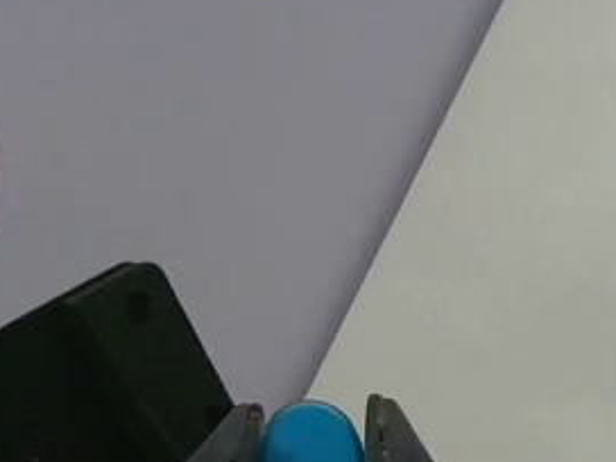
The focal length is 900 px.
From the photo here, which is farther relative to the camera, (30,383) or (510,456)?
(510,456)

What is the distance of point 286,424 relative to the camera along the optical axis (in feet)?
0.394

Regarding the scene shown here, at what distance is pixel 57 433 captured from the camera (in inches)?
7.85

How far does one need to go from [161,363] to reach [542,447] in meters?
0.365

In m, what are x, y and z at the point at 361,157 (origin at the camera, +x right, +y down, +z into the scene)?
(0.048, -0.064, 0.805)

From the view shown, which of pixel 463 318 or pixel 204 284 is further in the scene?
pixel 204 284

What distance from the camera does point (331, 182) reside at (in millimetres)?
802

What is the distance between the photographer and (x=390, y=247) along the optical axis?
770mm

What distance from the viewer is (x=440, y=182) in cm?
74.4

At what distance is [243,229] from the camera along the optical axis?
2.581 ft

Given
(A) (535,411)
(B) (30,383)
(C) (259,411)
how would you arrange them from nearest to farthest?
(C) (259,411), (B) (30,383), (A) (535,411)

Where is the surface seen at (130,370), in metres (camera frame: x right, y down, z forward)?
(-0.040, 0.031, 0.200)

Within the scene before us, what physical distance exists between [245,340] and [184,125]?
200 mm

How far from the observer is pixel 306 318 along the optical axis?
0.824m

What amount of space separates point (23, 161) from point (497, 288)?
37.9 centimetres

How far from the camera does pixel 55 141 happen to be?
72.1 centimetres

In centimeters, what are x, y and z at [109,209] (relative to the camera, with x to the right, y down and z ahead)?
(-16.2, -1.6, 74.6)

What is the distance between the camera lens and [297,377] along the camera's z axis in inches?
32.86

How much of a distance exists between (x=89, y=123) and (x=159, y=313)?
0.548 metres

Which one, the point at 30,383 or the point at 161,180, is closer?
the point at 30,383

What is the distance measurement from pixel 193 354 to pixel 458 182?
0.539 meters

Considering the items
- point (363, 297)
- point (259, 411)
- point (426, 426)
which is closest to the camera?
point (259, 411)

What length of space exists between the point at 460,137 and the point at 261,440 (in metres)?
0.654
